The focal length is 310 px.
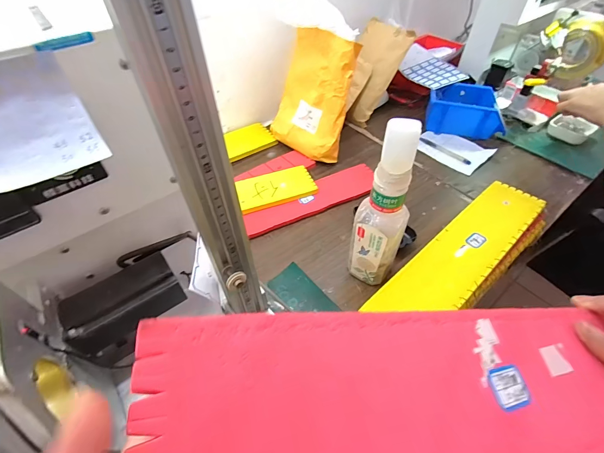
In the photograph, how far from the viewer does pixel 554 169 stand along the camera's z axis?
63.6 centimetres

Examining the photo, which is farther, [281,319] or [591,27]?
[591,27]

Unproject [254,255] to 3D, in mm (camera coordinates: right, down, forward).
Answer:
(-78, 48, 503)

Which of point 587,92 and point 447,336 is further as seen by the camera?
point 587,92

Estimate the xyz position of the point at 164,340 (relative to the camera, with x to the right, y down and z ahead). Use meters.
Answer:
(-0.045, 0.038, 0.101)

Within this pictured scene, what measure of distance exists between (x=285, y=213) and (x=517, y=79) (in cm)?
72.4

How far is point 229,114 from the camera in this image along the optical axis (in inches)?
27.50

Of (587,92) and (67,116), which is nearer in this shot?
(67,116)

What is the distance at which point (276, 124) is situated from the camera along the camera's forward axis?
0.680 metres

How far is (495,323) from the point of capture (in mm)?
180

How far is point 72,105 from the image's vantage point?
0.724 ft

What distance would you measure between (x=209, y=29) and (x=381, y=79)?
1.246ft

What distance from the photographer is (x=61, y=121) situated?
219 millimetres

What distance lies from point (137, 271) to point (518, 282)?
1.354 metres

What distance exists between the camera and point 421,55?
801 millimetres

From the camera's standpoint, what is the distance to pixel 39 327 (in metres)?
0.266

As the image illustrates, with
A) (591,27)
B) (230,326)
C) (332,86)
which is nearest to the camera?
(230,326)

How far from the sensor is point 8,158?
0.680ft

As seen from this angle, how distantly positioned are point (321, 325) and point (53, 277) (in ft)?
1.099

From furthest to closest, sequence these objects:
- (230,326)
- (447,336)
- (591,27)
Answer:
1. (591,27)
2. (447,336)
3. (230,326)

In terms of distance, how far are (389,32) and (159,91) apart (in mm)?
665

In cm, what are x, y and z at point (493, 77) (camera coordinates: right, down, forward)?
(47.8, -37.2, 76.3)

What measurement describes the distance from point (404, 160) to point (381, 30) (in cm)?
51.8
